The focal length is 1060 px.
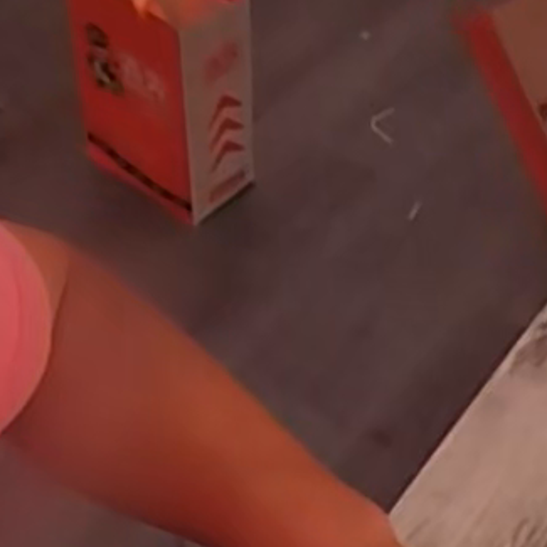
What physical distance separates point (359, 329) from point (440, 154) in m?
0.321

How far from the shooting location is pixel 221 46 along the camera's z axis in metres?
1.476

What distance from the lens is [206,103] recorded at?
1.524 metres

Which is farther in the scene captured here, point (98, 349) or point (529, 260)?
point (529, 260)

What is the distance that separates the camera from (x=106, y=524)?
1255 mm

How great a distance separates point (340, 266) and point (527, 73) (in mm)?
491

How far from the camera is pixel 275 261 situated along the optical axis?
1643 mm

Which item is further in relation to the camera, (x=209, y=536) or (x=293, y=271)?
(x=293, y=271)

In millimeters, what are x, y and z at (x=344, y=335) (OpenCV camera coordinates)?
(106, 93, 1585)

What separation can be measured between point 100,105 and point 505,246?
63.4cm

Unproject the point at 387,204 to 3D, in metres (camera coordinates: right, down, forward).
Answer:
(0.184, -0.111, 1.704)

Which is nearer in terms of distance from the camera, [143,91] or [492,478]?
[492,478]

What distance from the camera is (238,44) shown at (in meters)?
1.474

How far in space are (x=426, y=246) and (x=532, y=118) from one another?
33.0 cm

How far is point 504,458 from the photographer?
1.743ft

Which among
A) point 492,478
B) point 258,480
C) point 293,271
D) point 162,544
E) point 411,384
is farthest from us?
point 293,271

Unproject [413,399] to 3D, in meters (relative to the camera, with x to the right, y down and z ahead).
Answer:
(0.199, 0.180, 1.492)

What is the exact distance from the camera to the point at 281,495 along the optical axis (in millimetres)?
431

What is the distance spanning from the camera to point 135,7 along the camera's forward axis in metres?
1.416

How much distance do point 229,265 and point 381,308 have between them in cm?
24.5

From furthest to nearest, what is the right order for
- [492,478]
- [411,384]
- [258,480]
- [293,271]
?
[293,271]
[411,384]
[492,478]
[258,480]

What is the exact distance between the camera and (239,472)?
0.437 metres

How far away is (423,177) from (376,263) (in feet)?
0.517
